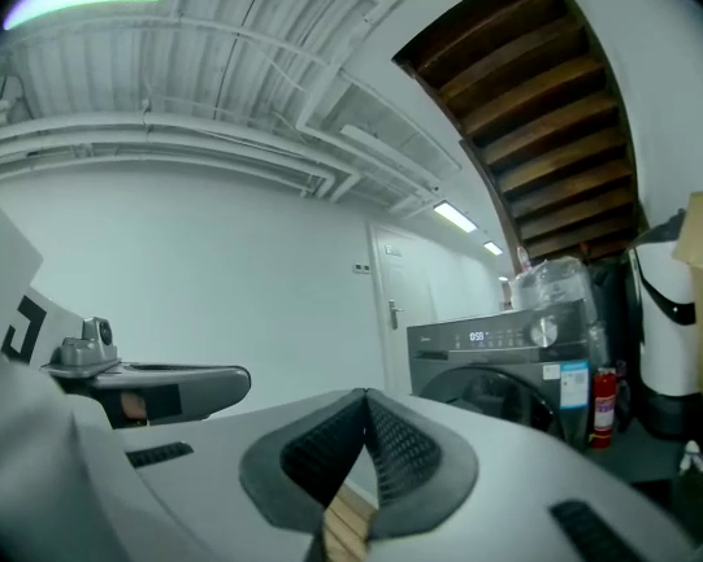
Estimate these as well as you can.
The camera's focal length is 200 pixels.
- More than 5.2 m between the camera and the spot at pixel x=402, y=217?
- No.
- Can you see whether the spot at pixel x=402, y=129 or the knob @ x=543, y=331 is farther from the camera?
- The spot at pixel x=402, y=129.
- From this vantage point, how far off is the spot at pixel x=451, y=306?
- About 2.88 m.
